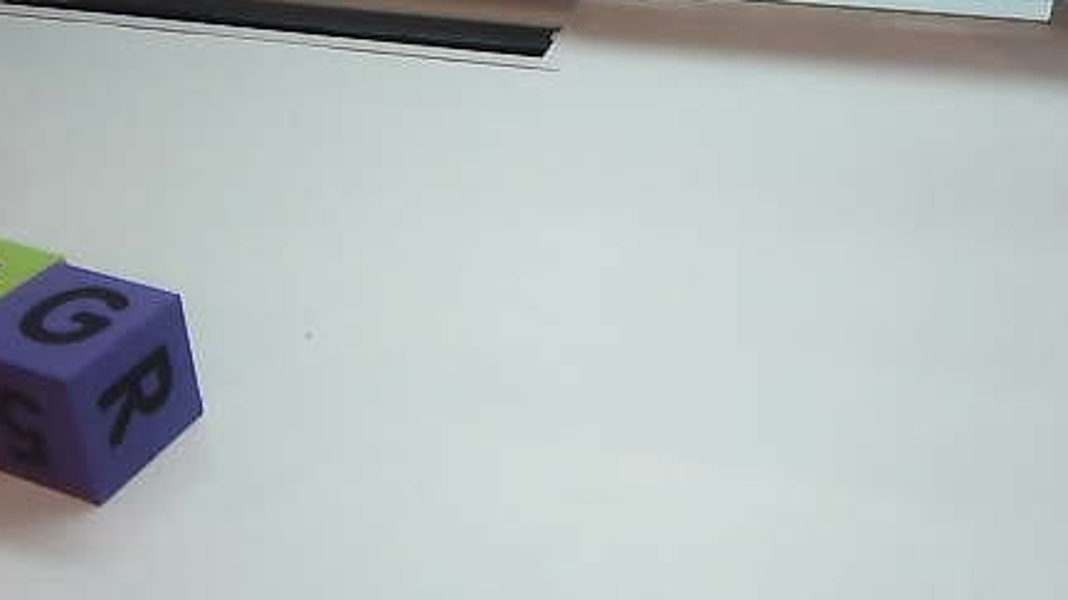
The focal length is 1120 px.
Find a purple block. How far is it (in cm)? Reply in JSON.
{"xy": [72, 371], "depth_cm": 32.6}
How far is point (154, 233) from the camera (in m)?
0.492
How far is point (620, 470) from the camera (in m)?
0.365
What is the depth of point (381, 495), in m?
0.353
